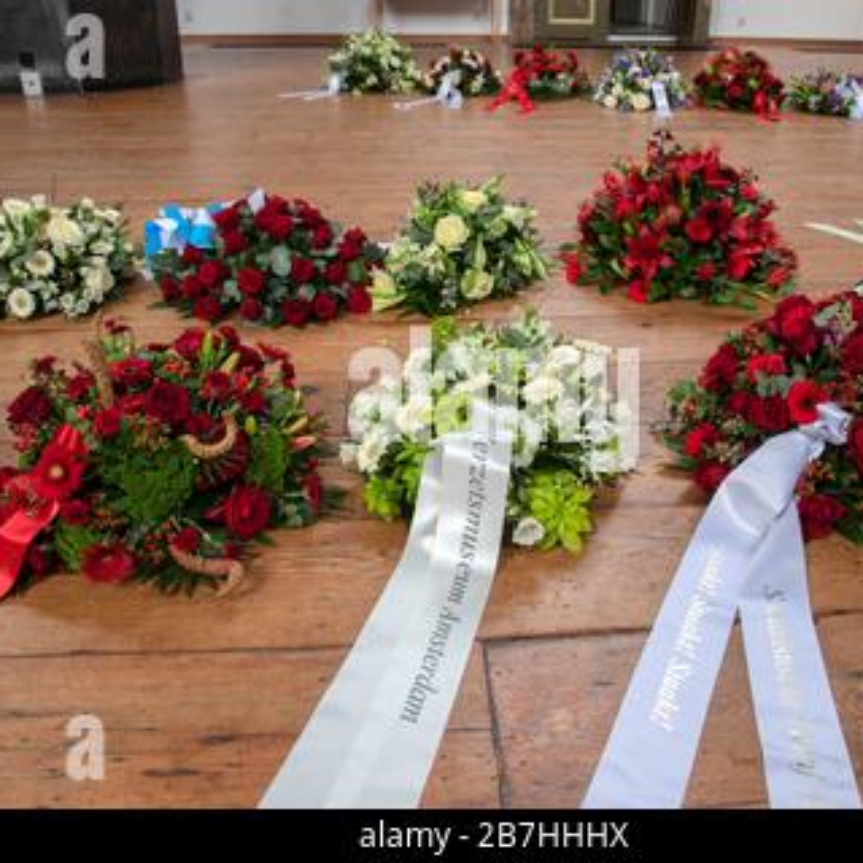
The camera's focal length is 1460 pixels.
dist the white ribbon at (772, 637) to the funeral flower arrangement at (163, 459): 0.9 metres
